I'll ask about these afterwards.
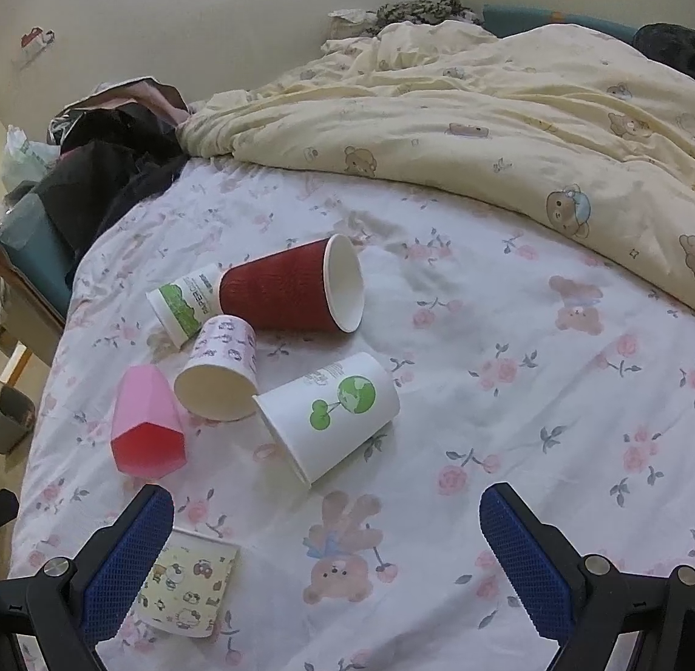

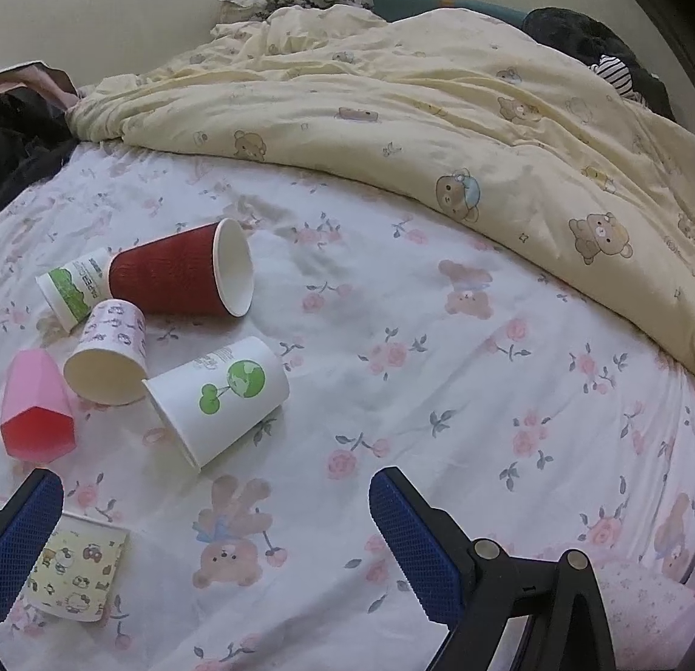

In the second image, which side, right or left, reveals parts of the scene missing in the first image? right
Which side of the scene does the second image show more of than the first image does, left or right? right
